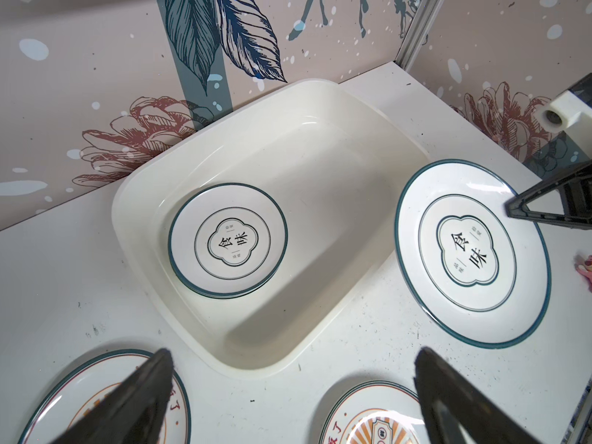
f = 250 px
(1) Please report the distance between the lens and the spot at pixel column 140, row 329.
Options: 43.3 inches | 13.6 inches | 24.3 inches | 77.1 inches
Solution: 13.6 inches
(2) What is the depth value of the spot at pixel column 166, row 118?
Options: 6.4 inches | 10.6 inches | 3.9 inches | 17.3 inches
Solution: 17.3 inches
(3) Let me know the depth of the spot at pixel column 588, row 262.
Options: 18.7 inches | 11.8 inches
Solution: 18.7 inches
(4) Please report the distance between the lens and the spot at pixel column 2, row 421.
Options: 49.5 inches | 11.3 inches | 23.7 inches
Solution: 11.3 inches
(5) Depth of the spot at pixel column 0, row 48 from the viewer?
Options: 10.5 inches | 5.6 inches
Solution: 10.5 inches
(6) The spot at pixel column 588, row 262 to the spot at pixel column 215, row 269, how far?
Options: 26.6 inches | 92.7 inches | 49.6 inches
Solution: 26.6 inches
